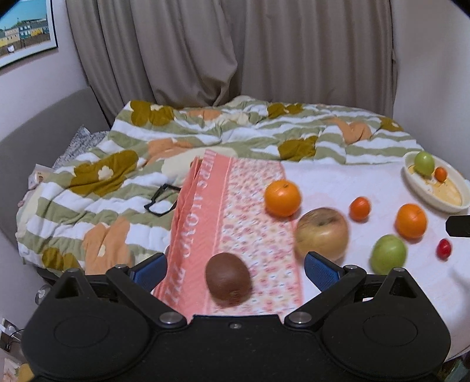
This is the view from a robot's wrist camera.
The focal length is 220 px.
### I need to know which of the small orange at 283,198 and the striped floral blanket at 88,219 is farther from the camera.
The striped floral blanket is more distant.

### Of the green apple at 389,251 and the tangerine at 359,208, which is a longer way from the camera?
The tangerine, I'd say.

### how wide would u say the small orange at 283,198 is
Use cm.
Around 5.6 centimeters across.

